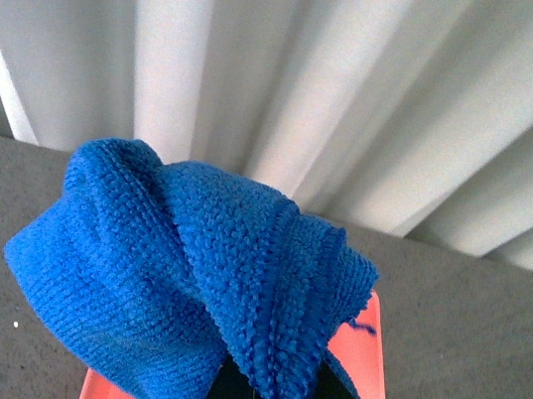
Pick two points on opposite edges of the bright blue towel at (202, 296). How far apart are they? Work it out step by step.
Actual span ≈ 7.1 cm
Edges: (130, 394), (279, 193)
Span in pixels = √((279 − 130)² + (394 − 193)²) = 250 px
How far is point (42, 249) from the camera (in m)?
0.10
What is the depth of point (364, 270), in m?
0.10
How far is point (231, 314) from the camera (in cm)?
7.6
